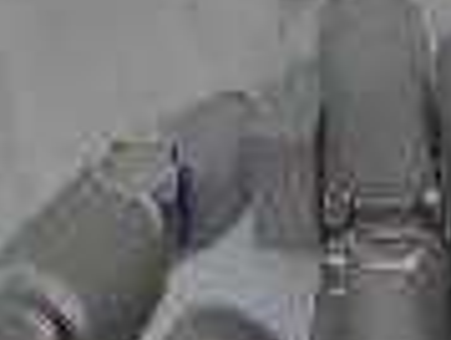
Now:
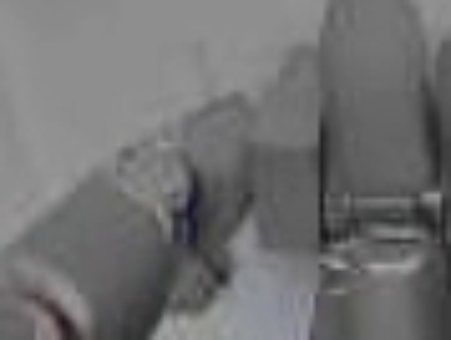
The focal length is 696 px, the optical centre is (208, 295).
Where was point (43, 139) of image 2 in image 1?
[25, 82]
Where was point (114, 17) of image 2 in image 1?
out of view
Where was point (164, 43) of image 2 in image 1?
out of view
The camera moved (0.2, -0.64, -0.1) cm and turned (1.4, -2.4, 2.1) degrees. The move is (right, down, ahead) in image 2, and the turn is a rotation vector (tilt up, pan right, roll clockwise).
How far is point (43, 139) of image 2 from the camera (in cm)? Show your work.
Match in image 1: (25, 82)
Lens distortion: too large to triangulate
Depth ~ 20.0 cm
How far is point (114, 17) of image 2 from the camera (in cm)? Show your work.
Match in image 1: out of view, so can't triangulate
Depth ~ 15.6 cm
